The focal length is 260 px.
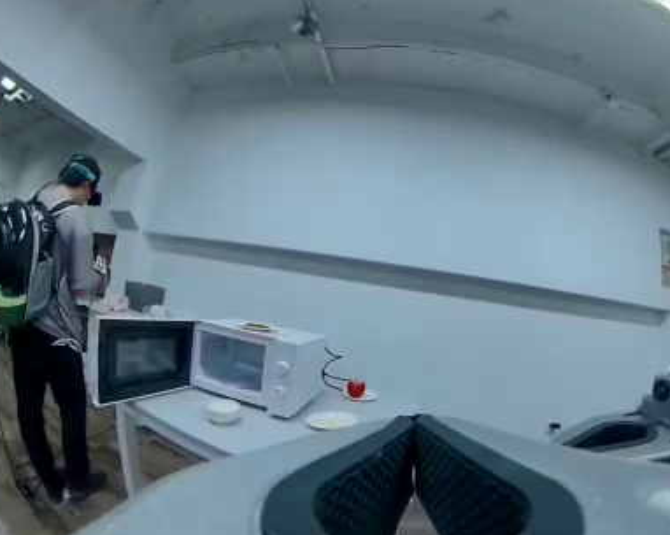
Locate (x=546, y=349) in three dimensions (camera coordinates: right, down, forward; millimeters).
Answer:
(1543, 620, 1492)

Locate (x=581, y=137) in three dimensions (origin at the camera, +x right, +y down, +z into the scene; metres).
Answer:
(2.089, -1.265, 1.586)

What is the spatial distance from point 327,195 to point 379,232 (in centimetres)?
50.9

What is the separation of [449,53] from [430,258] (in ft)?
5.276

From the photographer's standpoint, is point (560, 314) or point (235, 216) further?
point (235, 216)

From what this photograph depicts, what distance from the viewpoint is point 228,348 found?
1.168 metres

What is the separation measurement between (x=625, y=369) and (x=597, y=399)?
38.3 centimetres

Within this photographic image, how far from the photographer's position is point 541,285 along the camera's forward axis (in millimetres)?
1526

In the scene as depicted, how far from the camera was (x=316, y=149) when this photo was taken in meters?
2.162

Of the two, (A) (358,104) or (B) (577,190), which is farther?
(A) (358,104)

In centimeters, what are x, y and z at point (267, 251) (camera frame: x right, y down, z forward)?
(-54.4, -12.8, 221.3)

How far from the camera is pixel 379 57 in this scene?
1916 mm

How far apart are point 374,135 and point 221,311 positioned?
1900 millimetres

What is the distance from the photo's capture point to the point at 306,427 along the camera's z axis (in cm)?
77.3

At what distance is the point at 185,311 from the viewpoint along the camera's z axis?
2.387 m

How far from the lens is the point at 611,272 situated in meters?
1.356

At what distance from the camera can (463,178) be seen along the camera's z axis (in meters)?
1.809

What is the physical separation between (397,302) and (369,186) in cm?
90.1

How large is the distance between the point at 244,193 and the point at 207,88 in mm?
1555

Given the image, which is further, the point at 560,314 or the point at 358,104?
the point at 358,104

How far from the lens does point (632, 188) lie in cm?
137.6
